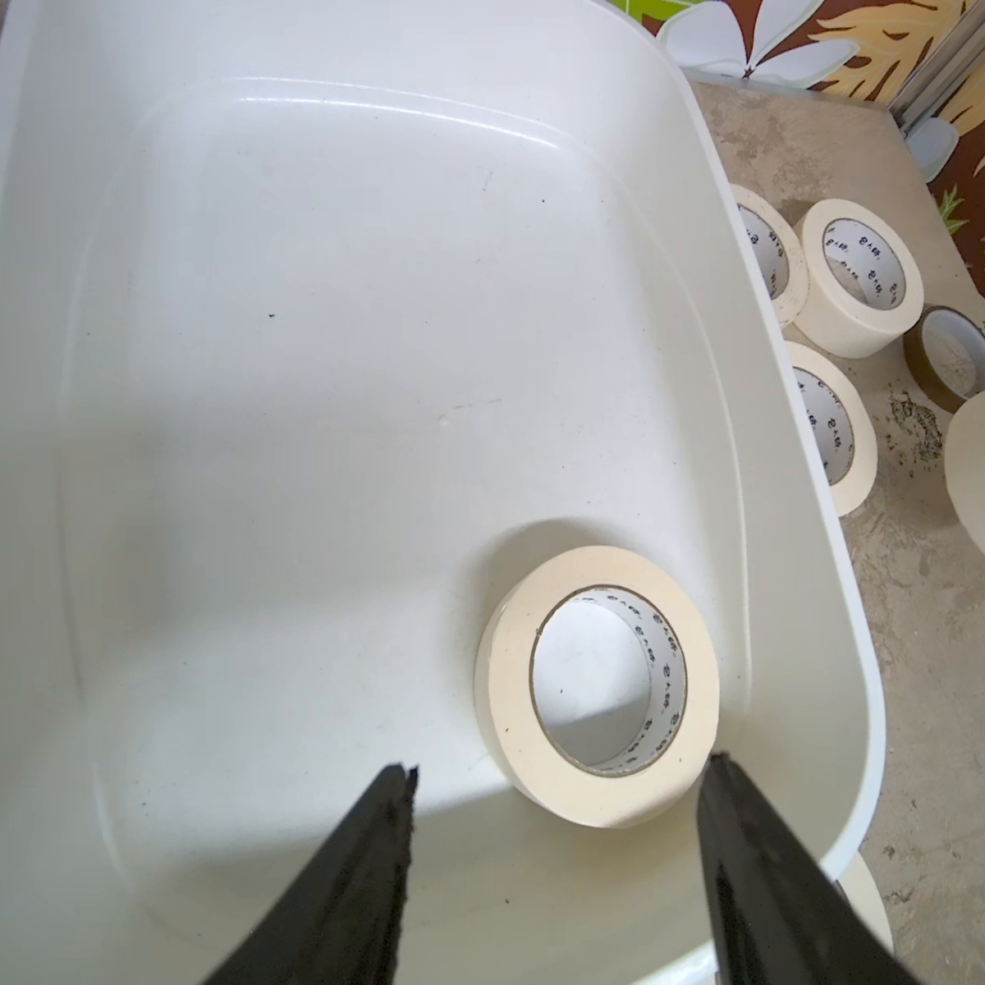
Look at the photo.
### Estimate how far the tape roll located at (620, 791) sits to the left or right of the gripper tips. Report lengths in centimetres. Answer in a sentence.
The lateral offset of the tape roll located at (620, 791) from the gripper fingertips is 2.3 cm right.

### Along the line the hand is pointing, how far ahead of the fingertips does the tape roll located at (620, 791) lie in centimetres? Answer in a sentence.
In the pointing direction, the distance still to close between the jaws and the tape roll located at (620, 791) is 9.7 cm.

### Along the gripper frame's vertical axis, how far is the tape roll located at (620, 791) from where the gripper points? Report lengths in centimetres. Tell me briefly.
It's 13.5 cm down in the gripper's frame.

